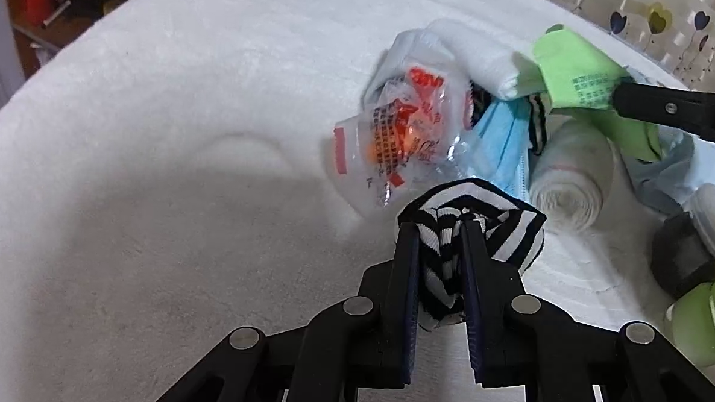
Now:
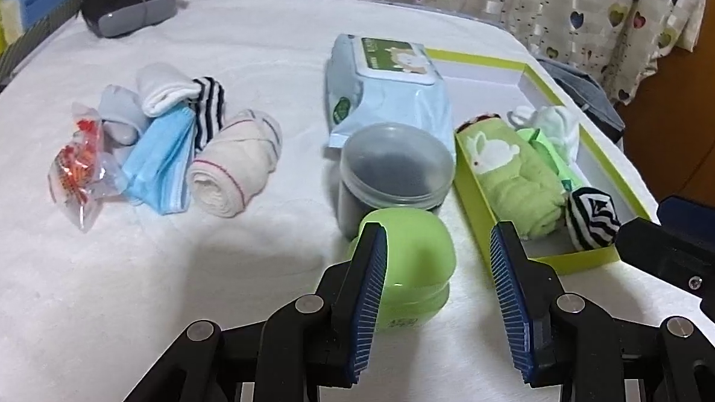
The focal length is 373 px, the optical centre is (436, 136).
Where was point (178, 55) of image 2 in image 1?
[436, 15]
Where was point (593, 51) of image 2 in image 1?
out of view
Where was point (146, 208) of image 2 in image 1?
hidden
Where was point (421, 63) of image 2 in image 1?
hidden
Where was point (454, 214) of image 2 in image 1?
hidden
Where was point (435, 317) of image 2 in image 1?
hidden
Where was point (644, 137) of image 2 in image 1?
out of view
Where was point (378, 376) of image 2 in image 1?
out of view
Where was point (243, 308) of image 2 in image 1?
hidden
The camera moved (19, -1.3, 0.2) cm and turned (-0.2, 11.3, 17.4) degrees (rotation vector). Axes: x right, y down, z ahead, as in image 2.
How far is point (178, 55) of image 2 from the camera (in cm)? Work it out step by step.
In image 1: (436, 15)
Lens distortion: too large to triangulate
Estimated depth ~ 34.3 cm
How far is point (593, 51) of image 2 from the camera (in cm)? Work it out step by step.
In image 1: out of view, so can't triangulate
Estimated depth ~ 101.2 cm
